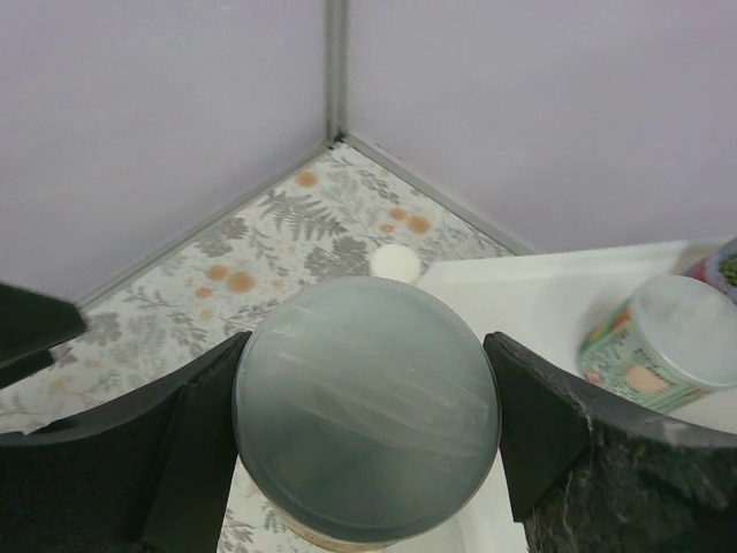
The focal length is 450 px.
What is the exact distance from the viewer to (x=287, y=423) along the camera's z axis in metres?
0.115

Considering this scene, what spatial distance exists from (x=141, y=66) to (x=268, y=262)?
11.81 inches

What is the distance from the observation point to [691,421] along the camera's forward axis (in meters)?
0.281

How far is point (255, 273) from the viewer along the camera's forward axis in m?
0.675

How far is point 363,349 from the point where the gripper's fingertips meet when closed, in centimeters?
2.2

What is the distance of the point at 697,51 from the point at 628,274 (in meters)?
0.288

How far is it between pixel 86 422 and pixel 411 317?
0.086m

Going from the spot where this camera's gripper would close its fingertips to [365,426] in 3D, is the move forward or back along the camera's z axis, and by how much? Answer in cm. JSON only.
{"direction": "back", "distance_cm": 3.3}

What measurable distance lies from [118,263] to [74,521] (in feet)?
2.332

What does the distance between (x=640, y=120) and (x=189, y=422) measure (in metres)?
0.600

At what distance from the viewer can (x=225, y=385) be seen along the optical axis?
11.5 cm

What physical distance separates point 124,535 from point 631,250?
1.216ft

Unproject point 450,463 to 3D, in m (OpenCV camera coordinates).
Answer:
(0.020, 0.047, 0.116)

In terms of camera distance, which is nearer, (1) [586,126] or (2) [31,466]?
(2) [31,466]

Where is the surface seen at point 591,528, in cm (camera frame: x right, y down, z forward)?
(3.6, 4.0, 7.3)

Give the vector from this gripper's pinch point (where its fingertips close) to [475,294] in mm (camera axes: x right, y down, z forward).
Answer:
(71, -10, 162)

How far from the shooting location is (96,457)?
62mm

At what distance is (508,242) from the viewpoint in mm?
758

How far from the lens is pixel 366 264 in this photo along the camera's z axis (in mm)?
702

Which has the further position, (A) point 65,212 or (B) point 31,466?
(A) point 65,212

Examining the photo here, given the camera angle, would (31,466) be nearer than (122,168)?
Yes

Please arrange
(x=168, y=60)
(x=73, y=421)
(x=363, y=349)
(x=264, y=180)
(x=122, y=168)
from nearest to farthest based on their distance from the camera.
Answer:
(x=73, y=421), (x=363, y=349), (x=168, y=60), (x=122, y=168), (x=264, y=180)

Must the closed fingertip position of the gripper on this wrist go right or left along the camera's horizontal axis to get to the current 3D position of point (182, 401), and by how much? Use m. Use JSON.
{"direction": "left", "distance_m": 0.038}

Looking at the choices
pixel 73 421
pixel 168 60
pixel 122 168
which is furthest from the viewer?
pixel 122 168

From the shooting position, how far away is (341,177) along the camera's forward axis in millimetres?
806

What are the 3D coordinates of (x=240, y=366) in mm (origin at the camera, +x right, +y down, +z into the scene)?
(-36, 23, 122)

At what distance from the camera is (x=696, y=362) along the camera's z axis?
22.6 centimetres
